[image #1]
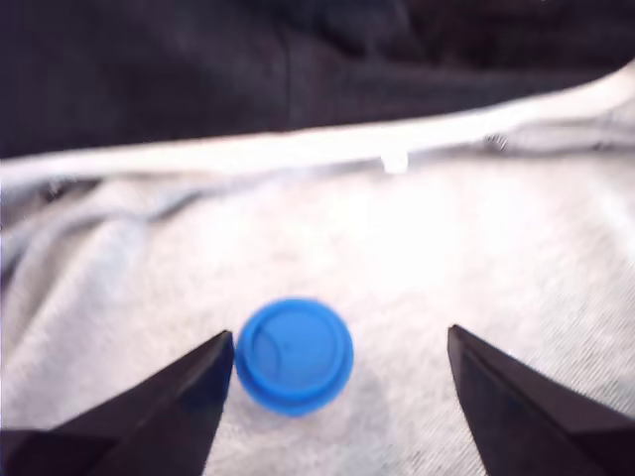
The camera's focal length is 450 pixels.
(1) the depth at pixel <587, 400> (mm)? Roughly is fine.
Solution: 86 millimeters
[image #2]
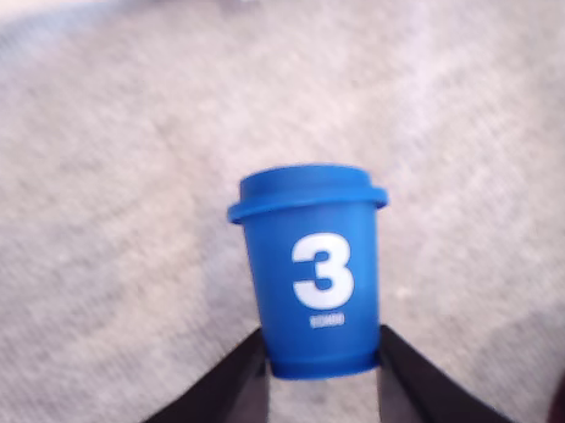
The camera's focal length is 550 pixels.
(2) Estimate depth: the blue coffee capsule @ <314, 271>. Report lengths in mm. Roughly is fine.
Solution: 110 millimeters
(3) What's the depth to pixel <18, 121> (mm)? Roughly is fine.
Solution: 162 millimeters
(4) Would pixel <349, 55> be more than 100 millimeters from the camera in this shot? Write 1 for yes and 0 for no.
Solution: 1
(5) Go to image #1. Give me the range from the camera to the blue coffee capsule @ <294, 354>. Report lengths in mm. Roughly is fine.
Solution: 139 millimeters
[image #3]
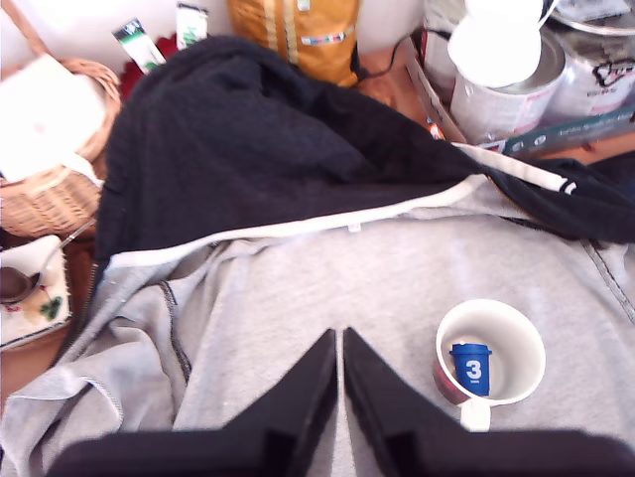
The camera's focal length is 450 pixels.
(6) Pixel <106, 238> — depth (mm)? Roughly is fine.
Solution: 450 millimeters
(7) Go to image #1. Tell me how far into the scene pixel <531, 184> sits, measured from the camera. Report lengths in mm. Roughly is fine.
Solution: 237 millimeters
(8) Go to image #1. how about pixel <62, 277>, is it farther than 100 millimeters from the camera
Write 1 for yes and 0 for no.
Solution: 1
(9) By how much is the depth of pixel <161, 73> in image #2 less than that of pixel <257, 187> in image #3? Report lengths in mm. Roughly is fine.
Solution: 286 millimeters
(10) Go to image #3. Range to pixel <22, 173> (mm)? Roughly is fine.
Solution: 459 millimeters
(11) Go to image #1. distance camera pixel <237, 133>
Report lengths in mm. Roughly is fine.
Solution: 198 millimeters
